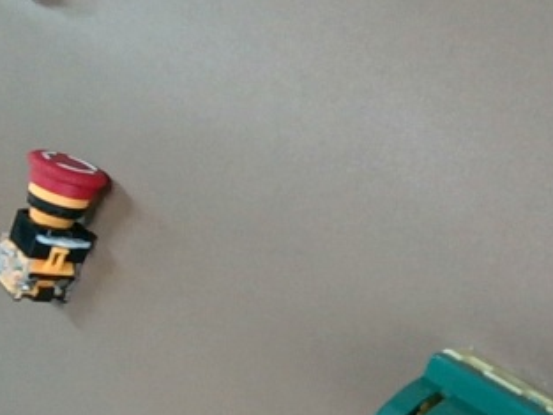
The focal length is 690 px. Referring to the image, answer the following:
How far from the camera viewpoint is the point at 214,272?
0.314m

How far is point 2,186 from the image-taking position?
1.497 ft

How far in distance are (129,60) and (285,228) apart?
0.156 m

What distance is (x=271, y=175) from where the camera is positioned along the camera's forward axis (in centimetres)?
30.3

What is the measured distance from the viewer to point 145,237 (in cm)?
35.2

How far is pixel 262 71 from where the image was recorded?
321mm

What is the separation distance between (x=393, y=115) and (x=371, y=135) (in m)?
0.011

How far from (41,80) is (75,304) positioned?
150 millimetres

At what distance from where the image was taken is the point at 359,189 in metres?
0.269

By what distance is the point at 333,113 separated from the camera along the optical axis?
28.7 cm

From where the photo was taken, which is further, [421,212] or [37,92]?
[37,92]

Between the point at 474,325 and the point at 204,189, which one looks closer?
the point at 474,325

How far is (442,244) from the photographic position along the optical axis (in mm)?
239

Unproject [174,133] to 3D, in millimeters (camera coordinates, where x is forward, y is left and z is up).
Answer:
(354, 49, 36)

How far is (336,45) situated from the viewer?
0.964ft

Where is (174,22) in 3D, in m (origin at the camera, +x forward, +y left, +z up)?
(0.372, 0.051, 0.094)

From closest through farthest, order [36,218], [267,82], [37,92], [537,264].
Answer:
[537,264] → [267,82] → [36,218] → [37,92]

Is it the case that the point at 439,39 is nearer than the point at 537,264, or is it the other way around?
the point at 537,264

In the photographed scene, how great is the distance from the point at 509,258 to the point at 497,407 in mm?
55

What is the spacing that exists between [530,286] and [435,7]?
0.379 ft

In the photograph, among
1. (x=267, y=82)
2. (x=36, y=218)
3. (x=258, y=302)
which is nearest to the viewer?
(x=258, y=302)

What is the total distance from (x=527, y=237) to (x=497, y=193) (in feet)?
0.064

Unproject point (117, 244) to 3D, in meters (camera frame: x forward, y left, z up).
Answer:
(0.366, 0.080, -0.020)
